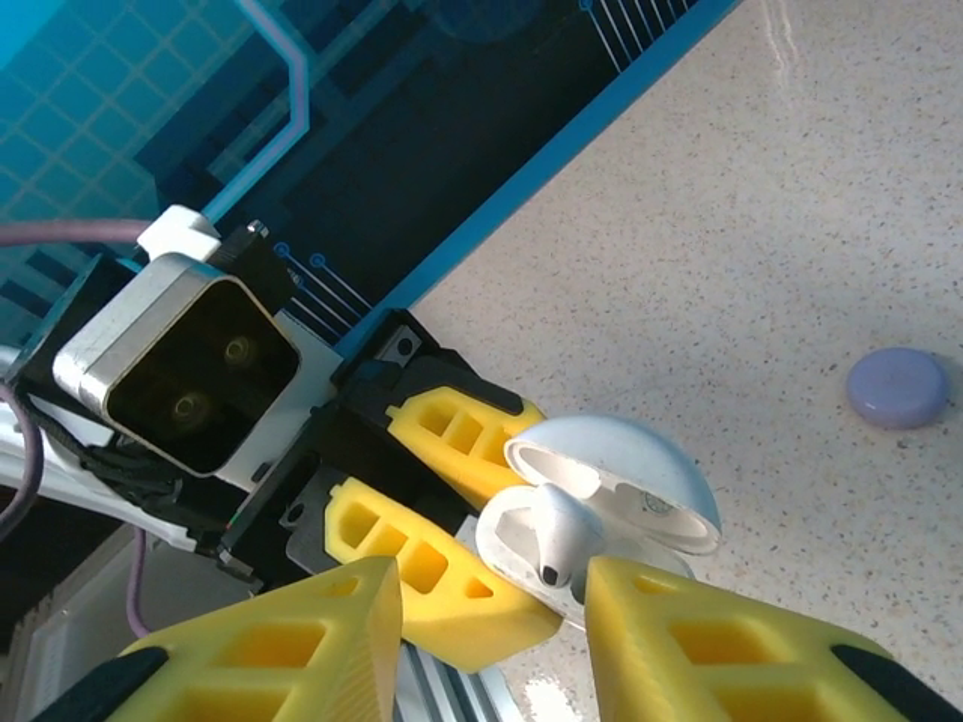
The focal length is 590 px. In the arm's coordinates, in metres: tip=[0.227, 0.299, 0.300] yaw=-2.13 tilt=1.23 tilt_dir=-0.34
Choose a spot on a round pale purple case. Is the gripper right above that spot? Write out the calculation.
Round pale purple case: at (899, 385)
Spot straight below the gripper: below the image
Offset right in the image: about 0.110 m
Offset up in the image: about 0.173 m
Image right, in the arm's axes = (cos(yaw), sin(yaw)) = (cos(-2.13), sin(-2.13)) = (-0.531, -0.848)
Image up, in the arm's axes = (-sin(yaw), cos(yaw)) = (0.848, -0.531)
Move = offset right * image right + offset up * image up = 0.110 * (-0.531, -0.848) + 0.173 * (0.848, -0.531) = (0.088, -0.185) m
Goal = tip + move = (0.227, 0.299) + (0.088, -0.185) = (0.315, 0.114) m
Length of the move = sqrt(0.088^2 + (-0.185)^2) = 0.205 m
Lined up (within 0.02 m)? 0.205 >= 0.02, so no
